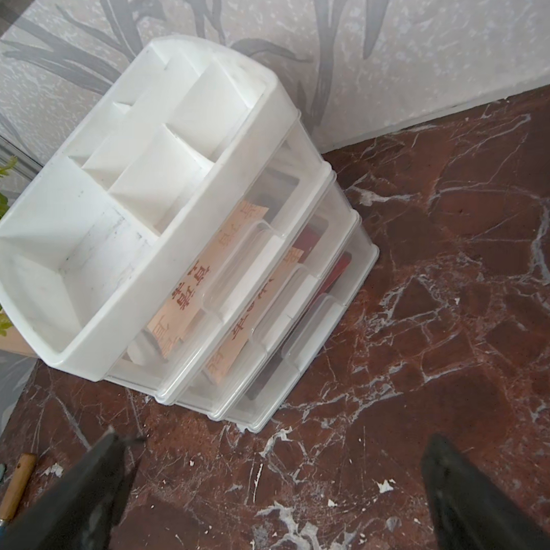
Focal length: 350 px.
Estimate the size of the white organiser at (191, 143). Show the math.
Real size ≈ 22.4 cm
Opposite edges: (86, 378), (297, 120)
Size in pixels = √((297 − 86)² + (378 − 120)²) = 333 px
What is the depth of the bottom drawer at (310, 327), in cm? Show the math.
Real size ≈ 22.9 cm
Opposite edges: (241, 426), (371, 241)
Size in pixels = √((371 − 241)² + (426 − 241)²) = 226 px
Distance from the camera = focal length × real size / size in pixels = 350 × 22.9 / 226 = 35.5 cm
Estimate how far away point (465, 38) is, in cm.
40.2
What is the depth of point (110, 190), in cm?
27.2
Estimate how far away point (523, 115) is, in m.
0.38
